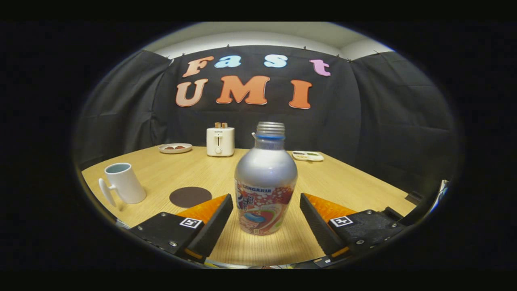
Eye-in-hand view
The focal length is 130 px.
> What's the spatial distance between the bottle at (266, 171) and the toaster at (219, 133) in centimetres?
51.5 cm.
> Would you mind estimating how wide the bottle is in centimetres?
6.9 cm.
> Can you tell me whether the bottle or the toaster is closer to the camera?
The bottle.
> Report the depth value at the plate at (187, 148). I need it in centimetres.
64.6 cm.
